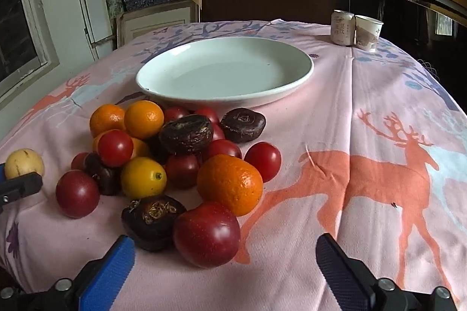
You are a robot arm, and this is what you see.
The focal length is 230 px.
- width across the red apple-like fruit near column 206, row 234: 37 mm
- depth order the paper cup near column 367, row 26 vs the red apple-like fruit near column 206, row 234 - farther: the paper cup
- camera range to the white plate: 340 mm
